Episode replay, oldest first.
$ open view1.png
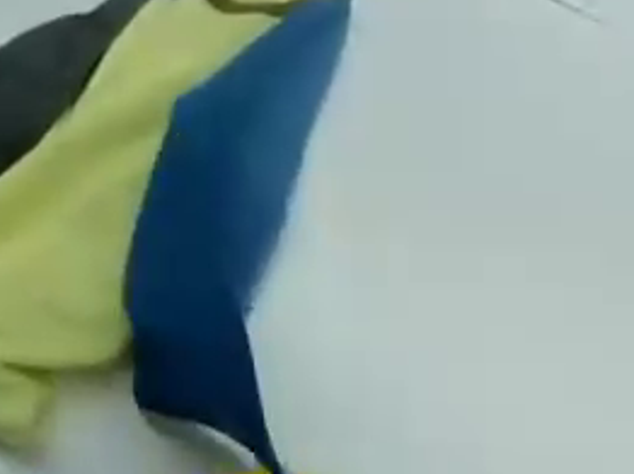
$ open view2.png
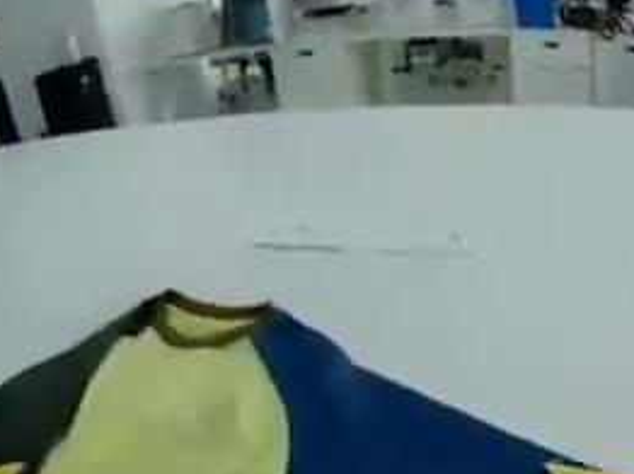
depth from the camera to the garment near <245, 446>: 35.8cm
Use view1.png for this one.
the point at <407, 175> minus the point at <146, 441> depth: 8.3cm
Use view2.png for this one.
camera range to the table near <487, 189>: 70.2cm
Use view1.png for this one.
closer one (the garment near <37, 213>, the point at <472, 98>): the garment near <37, 213>
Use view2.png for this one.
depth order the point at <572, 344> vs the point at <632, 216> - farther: the point at <632, 216>
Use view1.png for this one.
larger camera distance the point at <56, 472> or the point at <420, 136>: the point at <420, 136>
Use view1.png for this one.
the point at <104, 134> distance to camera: 28.6cm
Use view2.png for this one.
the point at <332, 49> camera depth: 240.1cm
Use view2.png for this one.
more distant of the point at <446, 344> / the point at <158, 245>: the point at <158, 245>
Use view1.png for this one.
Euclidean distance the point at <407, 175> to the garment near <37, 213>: 21.3cm
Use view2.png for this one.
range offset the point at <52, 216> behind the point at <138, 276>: 23.8cm
